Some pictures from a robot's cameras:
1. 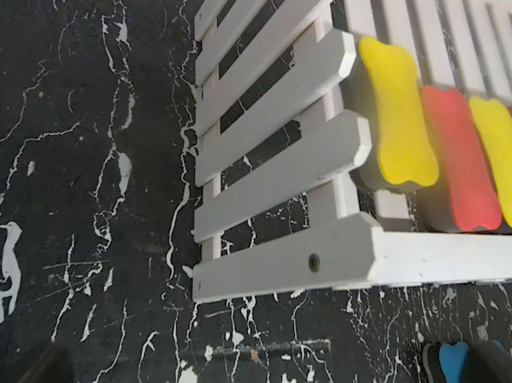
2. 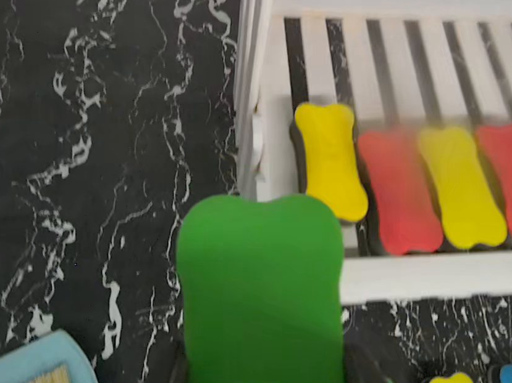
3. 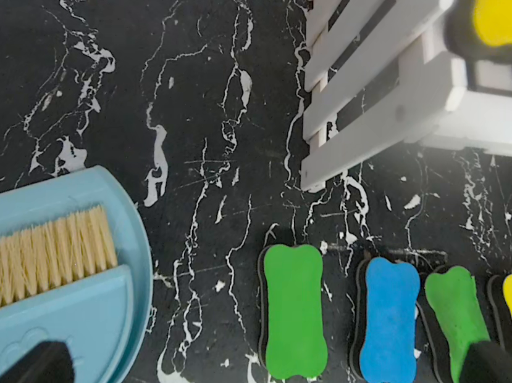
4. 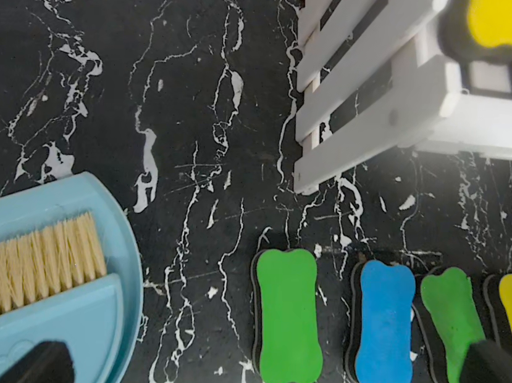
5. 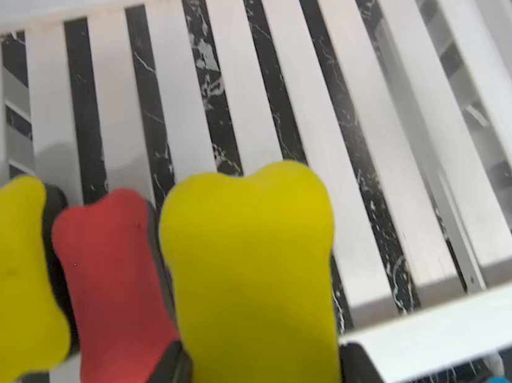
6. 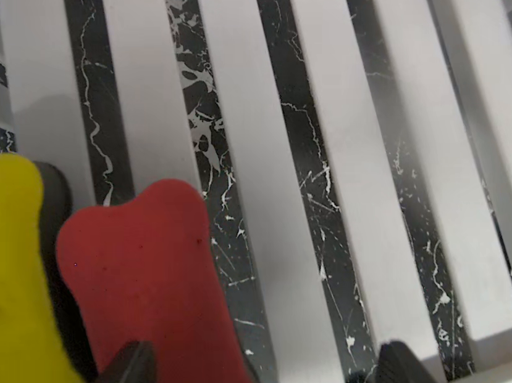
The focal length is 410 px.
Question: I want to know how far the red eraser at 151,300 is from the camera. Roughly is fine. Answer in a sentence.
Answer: The camera is 11cm from the red eraser at 151,300.

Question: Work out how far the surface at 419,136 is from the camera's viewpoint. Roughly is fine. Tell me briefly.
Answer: Maybe 14cm.

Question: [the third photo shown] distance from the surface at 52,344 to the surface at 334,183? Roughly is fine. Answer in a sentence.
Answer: It comes to 23cm.

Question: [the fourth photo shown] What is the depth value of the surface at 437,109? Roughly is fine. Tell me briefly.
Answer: Estimated at 13cm.

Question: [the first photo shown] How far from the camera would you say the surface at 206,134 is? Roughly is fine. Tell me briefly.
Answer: About 30cm from the camera.

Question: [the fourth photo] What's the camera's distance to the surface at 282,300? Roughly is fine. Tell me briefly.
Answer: Approximately 26cm.

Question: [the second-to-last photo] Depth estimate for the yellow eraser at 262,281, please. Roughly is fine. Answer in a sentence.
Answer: It's roughly 9cm from the lens.

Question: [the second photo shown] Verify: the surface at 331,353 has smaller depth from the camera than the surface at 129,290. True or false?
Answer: True

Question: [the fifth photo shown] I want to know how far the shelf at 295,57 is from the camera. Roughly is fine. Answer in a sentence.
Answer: The shelf at 295,57 sits about 20cm away.

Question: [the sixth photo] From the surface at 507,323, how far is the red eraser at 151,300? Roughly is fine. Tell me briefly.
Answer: Roughly 11cm in a straight line.

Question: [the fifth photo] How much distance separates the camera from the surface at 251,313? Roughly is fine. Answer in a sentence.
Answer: Its depth is about 9cm.

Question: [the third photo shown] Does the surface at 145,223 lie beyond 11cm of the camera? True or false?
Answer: True

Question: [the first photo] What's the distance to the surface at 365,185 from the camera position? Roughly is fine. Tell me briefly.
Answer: Maybe 19cm.

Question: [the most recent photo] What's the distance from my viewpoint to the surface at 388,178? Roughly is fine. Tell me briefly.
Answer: Estimated at 13cm.

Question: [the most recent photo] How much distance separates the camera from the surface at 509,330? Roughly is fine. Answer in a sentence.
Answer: The surface at 509,330 sits about 14cm away.

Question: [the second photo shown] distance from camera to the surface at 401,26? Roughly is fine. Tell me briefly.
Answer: 30cm.

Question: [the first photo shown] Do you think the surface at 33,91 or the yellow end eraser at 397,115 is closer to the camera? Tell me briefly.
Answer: The yellow end eraser at 397,115, it seems.

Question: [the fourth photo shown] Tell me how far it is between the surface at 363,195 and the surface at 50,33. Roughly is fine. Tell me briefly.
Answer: Looks like 24cm.

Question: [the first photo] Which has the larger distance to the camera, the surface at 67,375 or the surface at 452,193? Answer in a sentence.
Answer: The surface at 452,193 is farther.

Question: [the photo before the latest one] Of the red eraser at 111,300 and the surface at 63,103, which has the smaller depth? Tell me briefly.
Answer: The red eraser at 111,300, by the look of it.

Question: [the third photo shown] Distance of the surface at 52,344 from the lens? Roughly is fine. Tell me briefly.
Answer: Looks like 10cm.

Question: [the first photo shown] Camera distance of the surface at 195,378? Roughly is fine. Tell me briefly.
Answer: About 27cm from the camera.

